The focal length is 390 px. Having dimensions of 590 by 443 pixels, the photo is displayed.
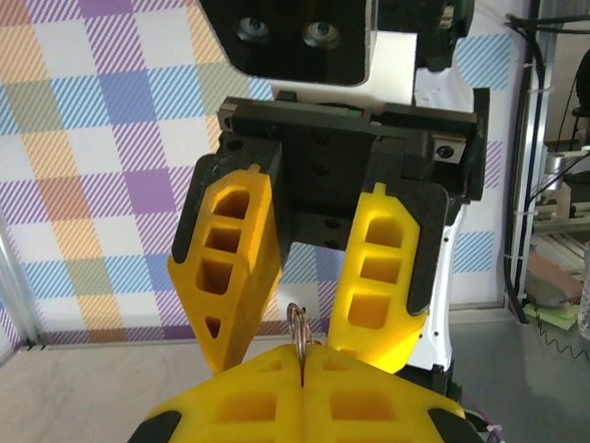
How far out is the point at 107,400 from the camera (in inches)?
26.23

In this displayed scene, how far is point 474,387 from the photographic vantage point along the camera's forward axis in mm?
611

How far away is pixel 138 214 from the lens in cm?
78.5

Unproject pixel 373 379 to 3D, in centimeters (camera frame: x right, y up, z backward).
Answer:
(1.5, -3.0, -7.4)

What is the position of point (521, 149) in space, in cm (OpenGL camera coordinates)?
(39.2, 12.4, -67.1)

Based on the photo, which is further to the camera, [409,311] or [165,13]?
[165,13]

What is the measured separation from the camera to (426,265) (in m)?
0.11

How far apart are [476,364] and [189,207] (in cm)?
67.5

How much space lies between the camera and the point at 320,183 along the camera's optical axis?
0.503ft

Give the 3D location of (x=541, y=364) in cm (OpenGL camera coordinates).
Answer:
(40.6, -23.5, -63.9)

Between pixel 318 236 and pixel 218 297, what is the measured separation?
0.224ft

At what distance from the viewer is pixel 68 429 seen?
61.4cm

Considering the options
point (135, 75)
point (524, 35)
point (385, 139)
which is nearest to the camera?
point (385, 139)

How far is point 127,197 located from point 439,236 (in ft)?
2.49

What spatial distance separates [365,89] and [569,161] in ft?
2.25

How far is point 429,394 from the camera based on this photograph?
0.227 ft

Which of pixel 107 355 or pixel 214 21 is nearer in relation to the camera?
pixel 214 21

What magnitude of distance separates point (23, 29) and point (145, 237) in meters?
0.41

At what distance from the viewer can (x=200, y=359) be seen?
2.437ft

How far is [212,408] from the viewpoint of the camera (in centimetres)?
6.7

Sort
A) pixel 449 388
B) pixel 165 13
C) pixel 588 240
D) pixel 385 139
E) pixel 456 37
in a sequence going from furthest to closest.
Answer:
pixel 588 240, pixel 165 13, pixel 449 388, pixel 456 37, pixel 385 139

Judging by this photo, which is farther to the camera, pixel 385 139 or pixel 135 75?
pixel 135 75

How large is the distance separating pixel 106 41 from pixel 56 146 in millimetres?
224
